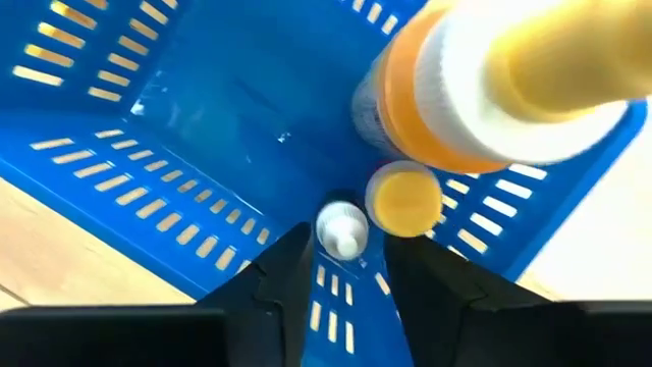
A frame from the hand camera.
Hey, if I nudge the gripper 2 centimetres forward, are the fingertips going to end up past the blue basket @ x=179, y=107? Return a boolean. false
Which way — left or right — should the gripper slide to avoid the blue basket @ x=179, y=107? right
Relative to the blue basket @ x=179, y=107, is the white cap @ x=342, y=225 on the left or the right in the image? right
